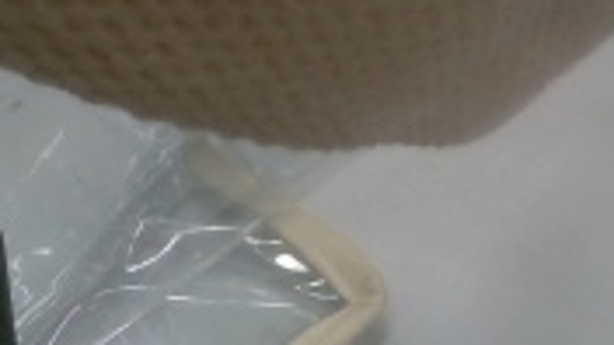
From where the picture was taken, the spot at (280, 203) is about twenty-one centimetres away.
From where the picture was taken, the spot at (511, 130) is about twenty-six centimetres away.
From where the picture was taken, the spot at (85, 294) is about seventeen centimetres away.
The distance between the lens and the spot at (476, 95) is seven centimetres.
